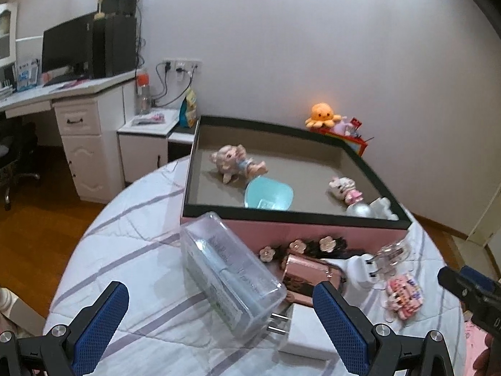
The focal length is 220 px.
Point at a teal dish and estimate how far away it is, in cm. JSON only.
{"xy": [264, 193], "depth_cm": 23.6}
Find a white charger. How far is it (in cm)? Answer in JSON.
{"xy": [305, 337], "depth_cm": 14.2}
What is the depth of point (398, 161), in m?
1.253
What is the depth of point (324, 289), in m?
0.094
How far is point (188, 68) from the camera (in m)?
1.128
